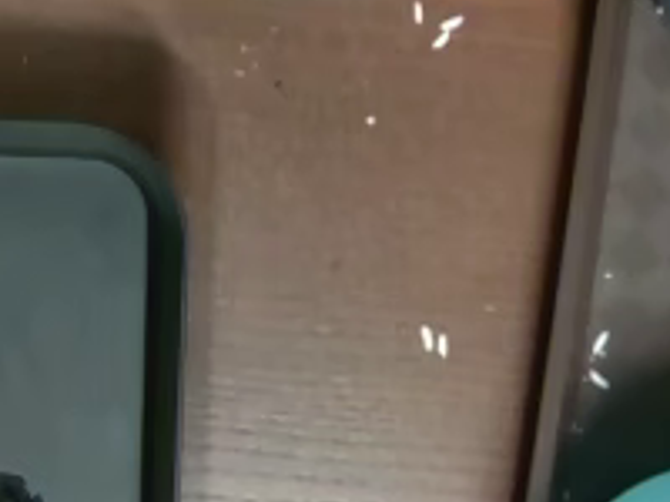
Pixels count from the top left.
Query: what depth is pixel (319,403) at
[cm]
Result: Approx. 29.5 centimetres.
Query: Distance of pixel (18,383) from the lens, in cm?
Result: Approx. 28.1 centimetres.
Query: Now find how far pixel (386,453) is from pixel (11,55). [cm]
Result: Approx. 14.2 centimetres.
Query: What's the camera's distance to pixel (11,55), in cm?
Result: Approx. 27.3 centimetres.
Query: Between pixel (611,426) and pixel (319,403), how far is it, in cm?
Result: Approx. 8.2 centimetres.
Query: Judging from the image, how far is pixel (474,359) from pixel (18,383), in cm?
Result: Approx. 11.8 centimetres.
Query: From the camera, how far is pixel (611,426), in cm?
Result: Approx. 30.4 centimetres.
